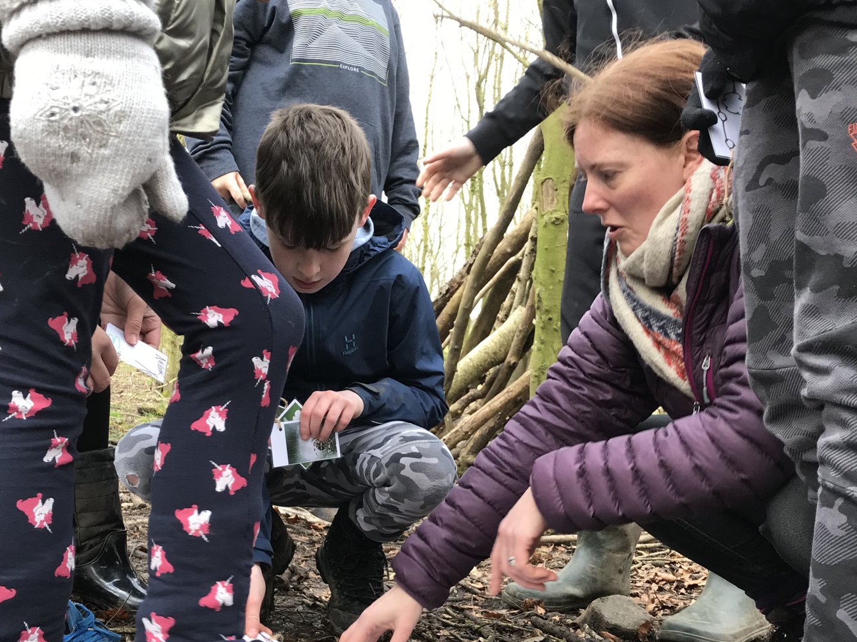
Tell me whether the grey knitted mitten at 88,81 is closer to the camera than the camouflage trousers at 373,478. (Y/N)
Y.
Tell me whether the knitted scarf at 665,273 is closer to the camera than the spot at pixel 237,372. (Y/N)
N.
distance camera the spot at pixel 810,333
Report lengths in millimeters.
1230 millimeters.
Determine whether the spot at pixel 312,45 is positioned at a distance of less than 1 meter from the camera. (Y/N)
N.
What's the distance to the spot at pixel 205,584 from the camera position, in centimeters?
121.6 centimeters.
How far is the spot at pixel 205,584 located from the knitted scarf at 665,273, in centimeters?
62.2 centimeters.
